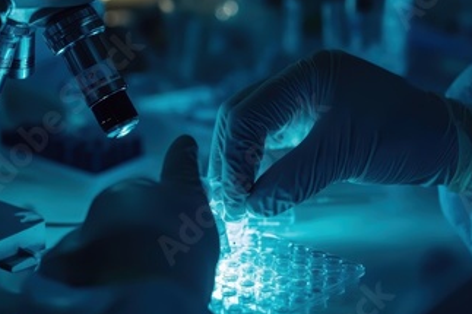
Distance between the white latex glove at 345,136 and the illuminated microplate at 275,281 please 10.3 centimeters
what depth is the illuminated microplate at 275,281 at 88.2 centimeters
